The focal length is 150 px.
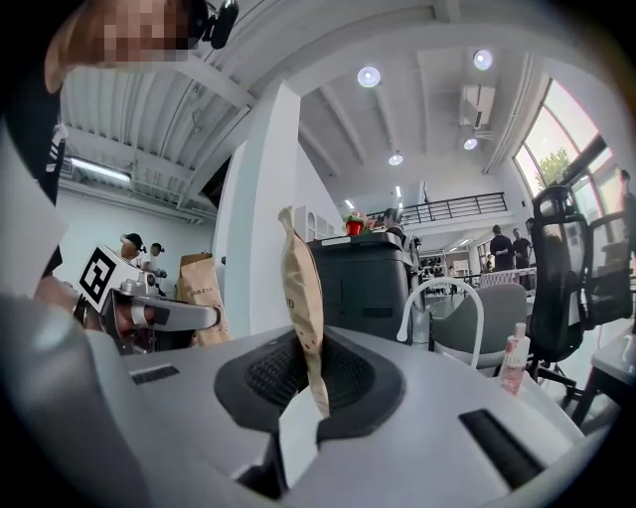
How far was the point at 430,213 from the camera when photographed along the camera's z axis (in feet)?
15.03

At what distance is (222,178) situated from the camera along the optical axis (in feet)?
6.71

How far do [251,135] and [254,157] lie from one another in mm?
264

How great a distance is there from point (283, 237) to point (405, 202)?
6.29 meters

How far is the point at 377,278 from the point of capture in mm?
586

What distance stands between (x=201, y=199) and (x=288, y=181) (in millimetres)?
2845

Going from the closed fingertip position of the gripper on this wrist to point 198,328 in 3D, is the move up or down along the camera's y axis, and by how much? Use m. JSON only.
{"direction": "down", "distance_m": 0.036}

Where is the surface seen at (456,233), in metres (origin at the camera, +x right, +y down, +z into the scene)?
(4.957, -0.628, 4.178)

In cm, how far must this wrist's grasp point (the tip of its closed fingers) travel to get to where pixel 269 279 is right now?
50.5

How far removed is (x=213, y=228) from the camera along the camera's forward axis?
3638mm

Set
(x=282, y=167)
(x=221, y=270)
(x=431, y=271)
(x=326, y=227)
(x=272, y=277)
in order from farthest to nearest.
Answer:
(x=431, y=271) > (x=326, y=227) > (x=221, y=270) > (x=282, y=167) > (x=272, y=277)

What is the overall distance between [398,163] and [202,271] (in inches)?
241.09

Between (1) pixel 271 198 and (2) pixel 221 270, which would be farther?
(2) pixel 221 270

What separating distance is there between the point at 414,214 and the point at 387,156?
2426 mm

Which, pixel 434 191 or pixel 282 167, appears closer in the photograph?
pixel 282 167

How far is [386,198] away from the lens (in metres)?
5.69

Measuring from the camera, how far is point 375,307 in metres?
0.56

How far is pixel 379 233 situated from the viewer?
563mm

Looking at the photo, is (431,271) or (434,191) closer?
(434,191)

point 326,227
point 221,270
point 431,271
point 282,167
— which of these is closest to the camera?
point 282,167

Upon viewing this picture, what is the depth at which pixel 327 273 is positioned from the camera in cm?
68.4

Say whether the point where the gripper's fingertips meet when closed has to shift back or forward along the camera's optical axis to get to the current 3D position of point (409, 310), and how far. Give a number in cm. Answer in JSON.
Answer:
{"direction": "forward", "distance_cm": 25.2}

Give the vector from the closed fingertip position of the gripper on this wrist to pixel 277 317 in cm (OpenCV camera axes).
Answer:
(-15.8, 22.5, 47.2)

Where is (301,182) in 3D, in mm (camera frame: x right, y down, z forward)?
(-280, -1221, 2485)

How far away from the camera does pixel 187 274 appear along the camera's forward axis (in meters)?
0.16

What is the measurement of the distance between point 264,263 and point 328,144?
539.1 centimetres

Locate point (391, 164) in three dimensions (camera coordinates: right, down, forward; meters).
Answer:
(2.745, -3.261, 4.799)
